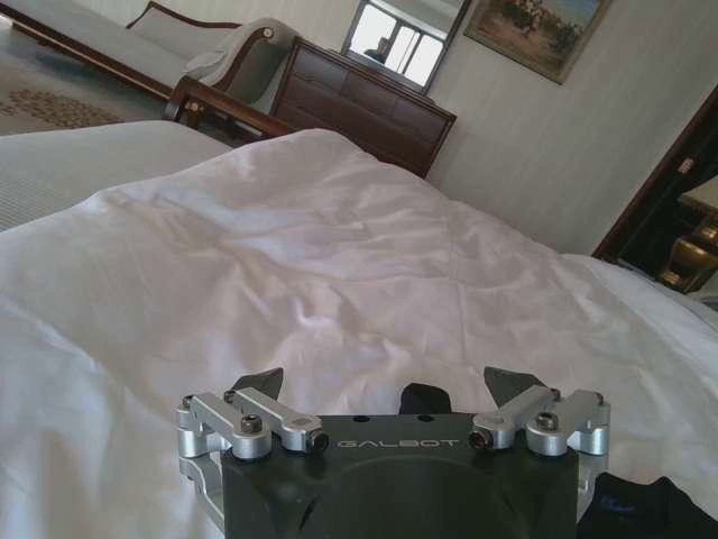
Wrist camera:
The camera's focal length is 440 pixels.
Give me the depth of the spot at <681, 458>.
roughly 59 centimeters
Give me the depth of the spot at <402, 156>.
roughly 296 centimeters
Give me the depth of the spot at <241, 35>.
roughly 258 centimeters
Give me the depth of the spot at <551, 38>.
roughly 302 centimeters
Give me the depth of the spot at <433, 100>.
roughly 324 centimeters
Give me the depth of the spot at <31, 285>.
roughly 29 centimeters
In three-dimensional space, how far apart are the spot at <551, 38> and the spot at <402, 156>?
roughly 133 centimeters
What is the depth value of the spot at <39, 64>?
roughly 274 centimeters
